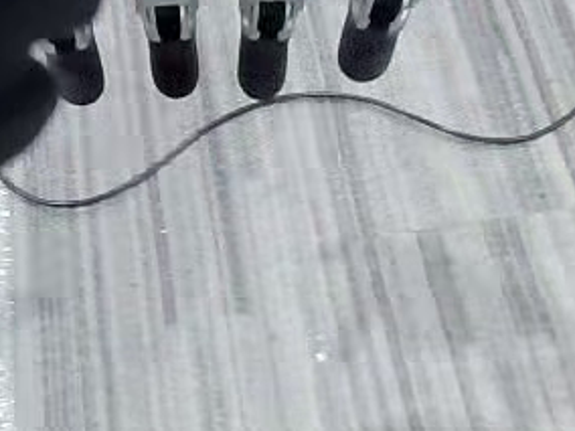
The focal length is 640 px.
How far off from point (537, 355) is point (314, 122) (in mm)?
304

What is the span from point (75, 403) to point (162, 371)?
0.087 m

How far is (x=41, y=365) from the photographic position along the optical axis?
600 mm

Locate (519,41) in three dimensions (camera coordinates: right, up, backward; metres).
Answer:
(0.258, 0.200, -0.772)

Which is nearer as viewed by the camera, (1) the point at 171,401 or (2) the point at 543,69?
(1) the point at 171,401

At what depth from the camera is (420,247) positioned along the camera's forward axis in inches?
26.23

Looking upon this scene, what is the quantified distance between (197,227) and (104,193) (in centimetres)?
10.3

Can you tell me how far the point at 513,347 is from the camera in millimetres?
664

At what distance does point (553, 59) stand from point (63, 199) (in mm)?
564

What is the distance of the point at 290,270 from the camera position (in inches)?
25.41

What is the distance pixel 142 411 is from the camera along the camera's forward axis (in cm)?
60.2

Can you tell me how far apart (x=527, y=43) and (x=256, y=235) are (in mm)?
390

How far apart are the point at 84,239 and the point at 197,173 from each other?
0.135 m

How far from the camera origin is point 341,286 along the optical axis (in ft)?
2.128

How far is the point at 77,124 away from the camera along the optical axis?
65.1 cm

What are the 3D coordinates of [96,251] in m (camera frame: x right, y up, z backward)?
(-0.192, -0.038, -0.628)

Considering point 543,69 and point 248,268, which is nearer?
point 248,268

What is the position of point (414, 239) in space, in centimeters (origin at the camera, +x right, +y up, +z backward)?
(12.2, -2.3, -66.7)

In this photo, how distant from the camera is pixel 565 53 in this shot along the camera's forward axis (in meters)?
0.775

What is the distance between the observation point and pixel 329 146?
67.6 centimetres

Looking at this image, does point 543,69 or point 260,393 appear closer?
point 260,393
